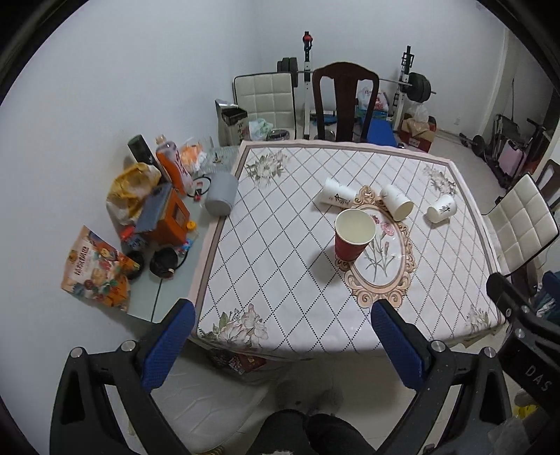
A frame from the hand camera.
Input: If the camera photo were rotated 360 degrees, which side of the grey cylinder at (220, 198) would the red cup appear on: right or left?
Output: right
Input: Suppose the red cup is centered in the frame; which way should the camera turn to center the grey cylinder at (220, 198) instead, right or left?
Output: left
